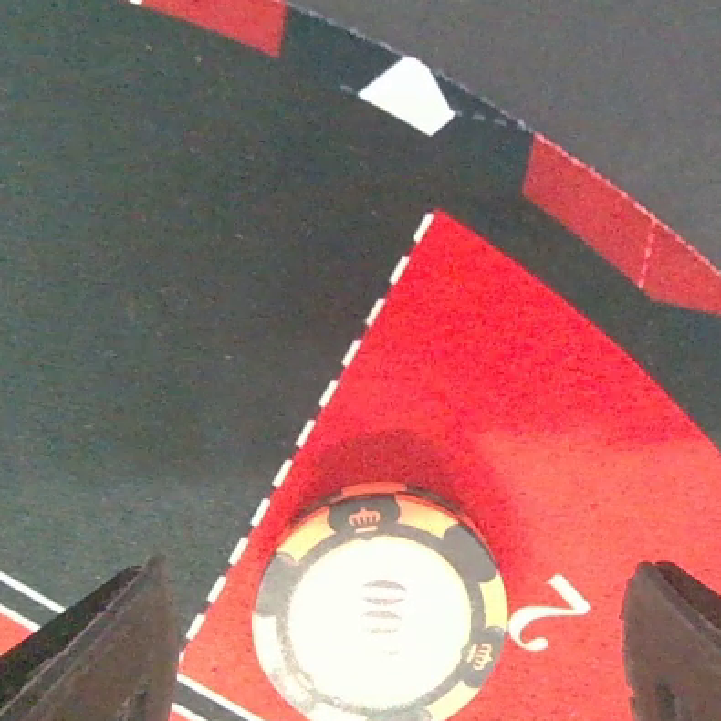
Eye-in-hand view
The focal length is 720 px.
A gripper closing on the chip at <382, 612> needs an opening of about 39 millimeters.
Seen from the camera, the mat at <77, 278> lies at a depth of 110 millimeters.
